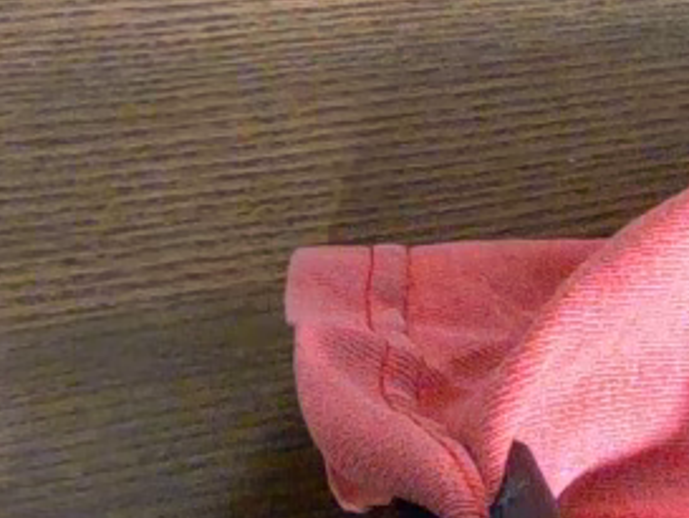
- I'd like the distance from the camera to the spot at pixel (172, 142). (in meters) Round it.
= 0.16
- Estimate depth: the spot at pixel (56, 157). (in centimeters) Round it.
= 16
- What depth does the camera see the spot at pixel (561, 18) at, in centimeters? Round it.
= 16
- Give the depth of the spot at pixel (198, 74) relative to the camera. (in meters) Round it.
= 0.16
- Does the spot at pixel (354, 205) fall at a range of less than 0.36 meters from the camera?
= yes
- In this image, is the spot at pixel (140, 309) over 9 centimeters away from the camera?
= yes
